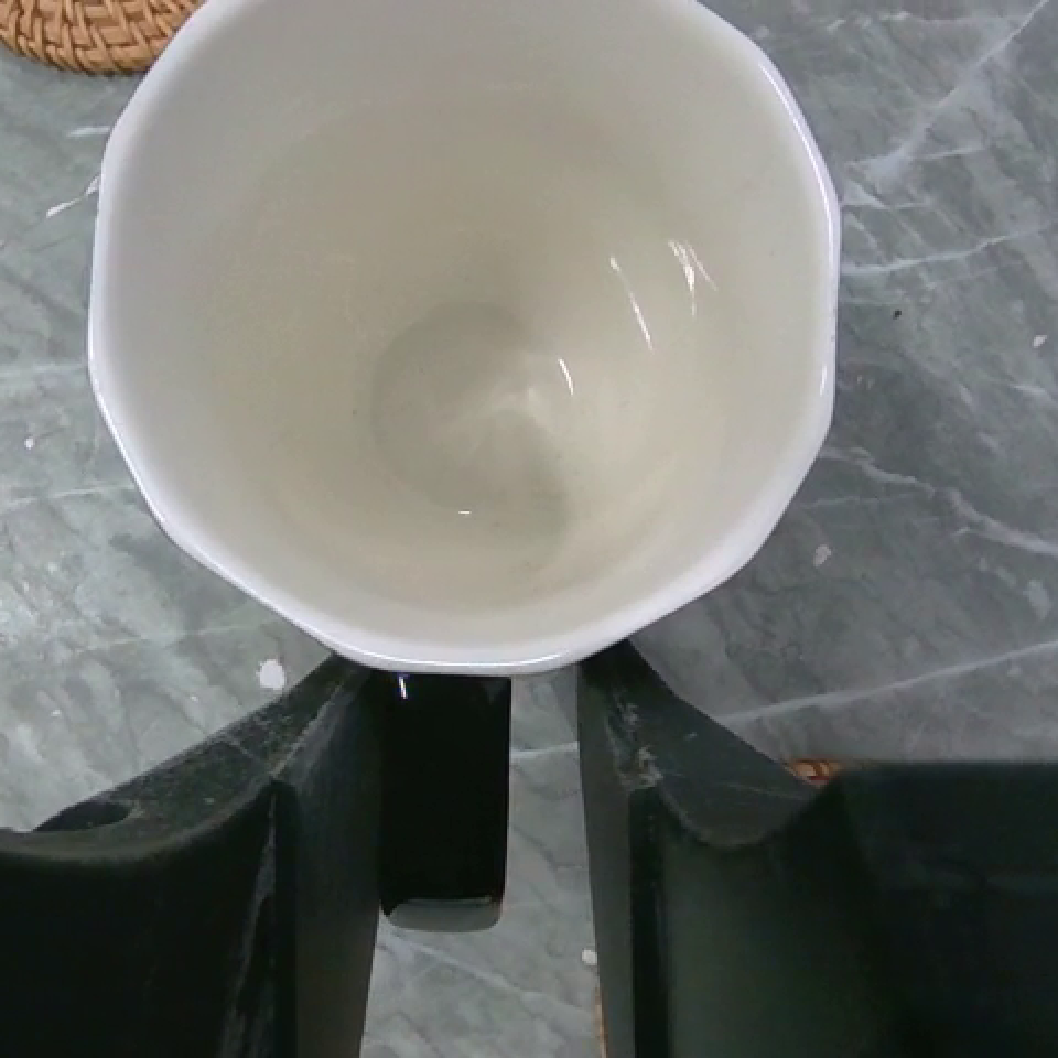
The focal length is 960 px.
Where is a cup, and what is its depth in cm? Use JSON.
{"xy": [468, 214], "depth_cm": 14.3}
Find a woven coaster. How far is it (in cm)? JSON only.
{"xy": [104, 49], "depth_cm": 21.4}
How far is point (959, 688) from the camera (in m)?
0.228
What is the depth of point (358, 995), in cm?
11.6
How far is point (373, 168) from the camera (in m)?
0.128
